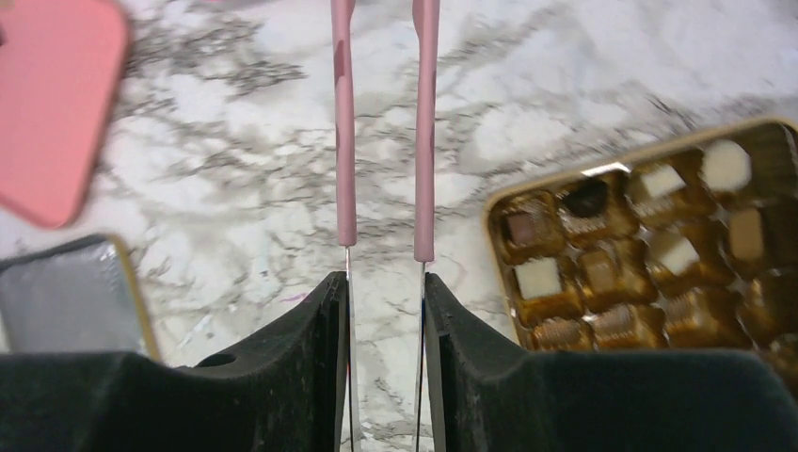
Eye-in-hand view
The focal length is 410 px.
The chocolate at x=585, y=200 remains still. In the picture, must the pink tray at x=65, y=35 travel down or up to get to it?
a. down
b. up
a
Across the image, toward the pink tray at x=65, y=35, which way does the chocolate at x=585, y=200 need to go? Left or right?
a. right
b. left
b
